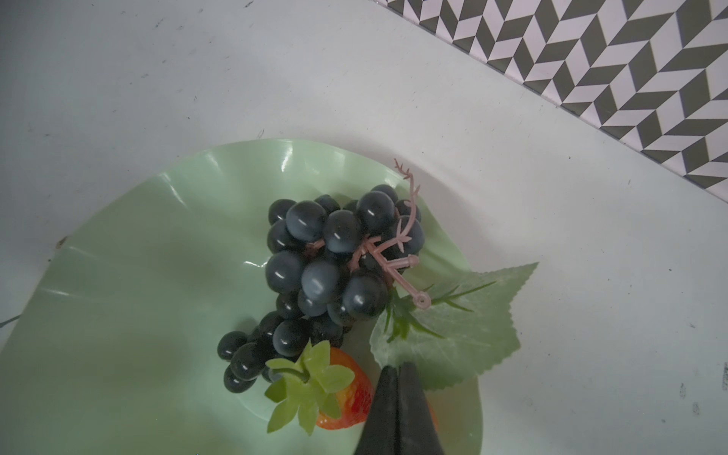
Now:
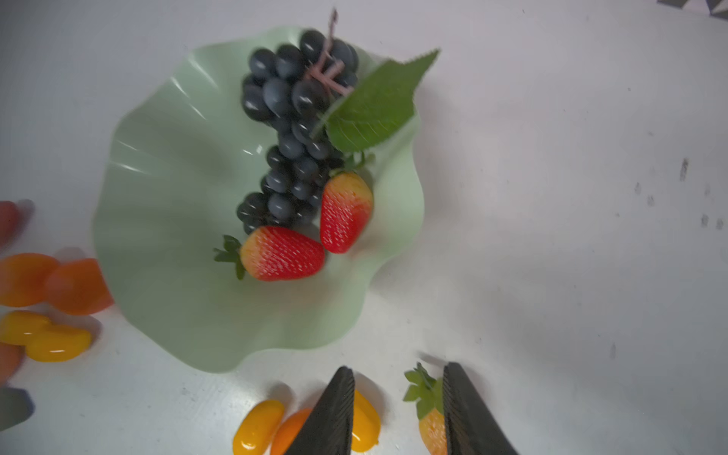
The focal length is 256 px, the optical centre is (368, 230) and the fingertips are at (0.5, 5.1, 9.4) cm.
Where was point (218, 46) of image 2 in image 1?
[240, 144]
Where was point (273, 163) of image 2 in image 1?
[286, 311]
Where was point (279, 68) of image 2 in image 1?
[329, 240]
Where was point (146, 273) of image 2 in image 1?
out of view
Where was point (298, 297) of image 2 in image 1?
out of view
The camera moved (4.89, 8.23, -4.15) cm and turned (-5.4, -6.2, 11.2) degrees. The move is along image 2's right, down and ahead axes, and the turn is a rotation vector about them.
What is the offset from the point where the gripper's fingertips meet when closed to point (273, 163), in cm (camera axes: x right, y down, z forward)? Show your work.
Match in image 1: (286, 311)
Lens distortion: small
With the camera's turn undone = (286, 311) rotated by (5.4, 6.2, -11.2) degrees = (331, 295)
Shift in y = 295 - 163 = 132 px
Pixels from centre = 295 - 230 = 65 px
Depth = (focal length × move down - pixels from centre × move ahead) / shift = (256 × 8.23 - 65 × (-4.15)) / 132 = (2106.88 - (-269.75)) / 132 = 2376.63 / 132 = 18.0 cm
Right of the camera ≈ -6.7 cm
Down from the camera ≈ -4.4 cm
From the fingertips = (right, down, depth) - fingertips = (-6.7, -4.4, 18.0) - (0.5, 5.1, 9.4) = (-7.2, -9.5, 8.6) cm
Would the fingertips close on that exact spot? no
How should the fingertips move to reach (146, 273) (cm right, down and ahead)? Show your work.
Match in image 1: out of view, so can't triangulate
Depth by eye ≈ 17.7 cm
Right of the camera ≈ -15.5 cm
Down from the camera ≈ 2.8 cm
From the fingertips = (right, down, depth) - fingertips = (-15.5, 2.8, 17.7) - (0.5, 5.1, 9.4) = (-16.0, -2.3, 8.3) cm
Would the fingertips close on that exact spot? no
